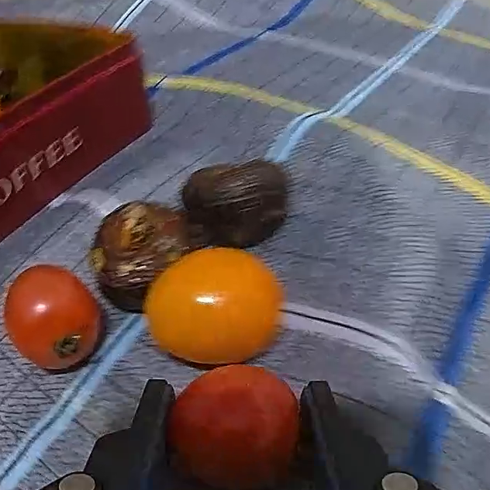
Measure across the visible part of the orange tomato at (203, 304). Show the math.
Real size ≈ 3.8 cm
Edge pixels: (147, 296), (279, 315)
Size in pixels = sqrt((279 - 147)^2 + (315 - 296)^2) = 133 px
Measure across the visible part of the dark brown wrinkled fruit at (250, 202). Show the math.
Real size ≈ 3.6 cm
Edge pixels: (186, 211), (287, 198)
Size in pixels = sqrt((287 - 186)^2 + (211 - 198)^2) = 102 px
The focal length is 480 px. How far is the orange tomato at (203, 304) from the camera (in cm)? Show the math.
Distance = focal length * real size / size in pixels = 480 * 3.8 / 133 = 13.7 cm
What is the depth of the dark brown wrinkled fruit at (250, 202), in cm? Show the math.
Distance = focal length * real size / size in pixels = 480 * 3.6 / 102 = 16.9 cm
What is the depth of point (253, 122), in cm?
23.4
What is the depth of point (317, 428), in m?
0.094
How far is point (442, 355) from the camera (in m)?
0.140
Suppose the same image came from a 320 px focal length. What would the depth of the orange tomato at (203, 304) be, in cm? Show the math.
Distance = focal length * real size / size in pixels = 320 * 3.8 / 133 = 9.1 cm
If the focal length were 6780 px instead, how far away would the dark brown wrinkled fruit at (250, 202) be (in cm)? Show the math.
Distance = focal length * real size / size in pixels = 6780 * 3.6 / 102 = 239.3 cm
